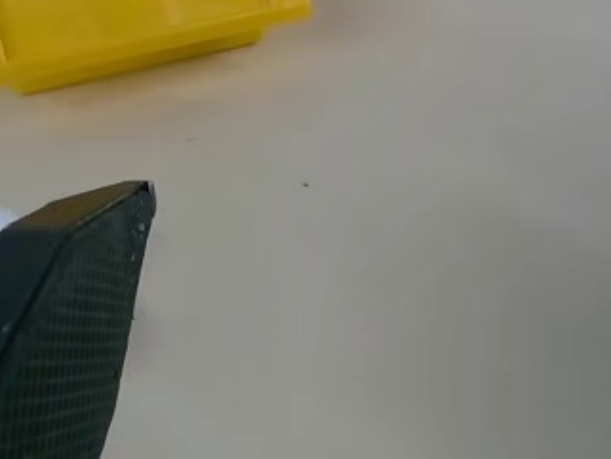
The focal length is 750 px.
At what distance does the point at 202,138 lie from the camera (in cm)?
26.3

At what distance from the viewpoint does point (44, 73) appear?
10.03 inches

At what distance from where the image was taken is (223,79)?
0.282 m

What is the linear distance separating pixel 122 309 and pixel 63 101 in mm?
205

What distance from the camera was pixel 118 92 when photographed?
0.279 m

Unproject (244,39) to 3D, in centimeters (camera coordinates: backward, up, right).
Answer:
(-29.0, 7.4, -2.4)

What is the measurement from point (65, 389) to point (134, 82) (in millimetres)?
225

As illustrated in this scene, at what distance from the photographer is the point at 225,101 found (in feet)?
0.901

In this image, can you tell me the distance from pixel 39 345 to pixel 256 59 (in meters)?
0.234

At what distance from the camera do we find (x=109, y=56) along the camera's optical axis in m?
0.260

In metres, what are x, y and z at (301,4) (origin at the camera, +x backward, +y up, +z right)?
(-0.269, 0.082, -0.002)

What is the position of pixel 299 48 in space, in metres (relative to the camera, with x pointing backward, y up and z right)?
(-0.294, 0.072, -0.002)

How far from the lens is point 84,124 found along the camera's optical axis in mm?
269

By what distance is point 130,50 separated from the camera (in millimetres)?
262

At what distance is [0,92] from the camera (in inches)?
11.07
